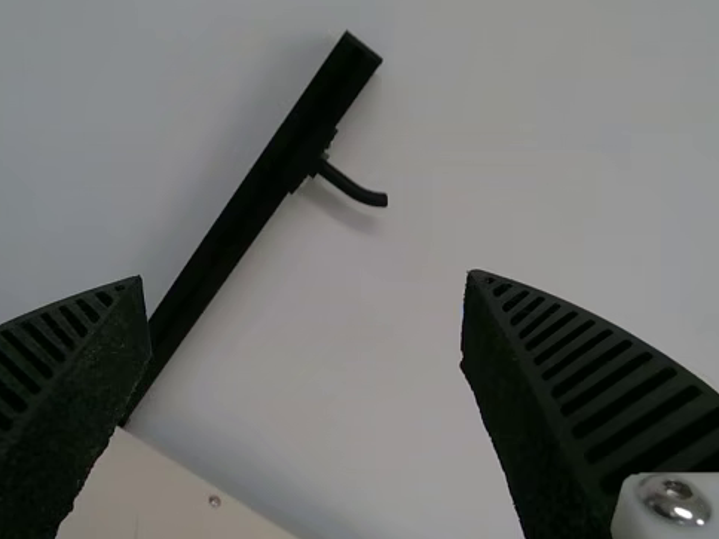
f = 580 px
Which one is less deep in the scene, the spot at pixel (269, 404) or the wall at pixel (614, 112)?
the wall at pixel (614, 112)
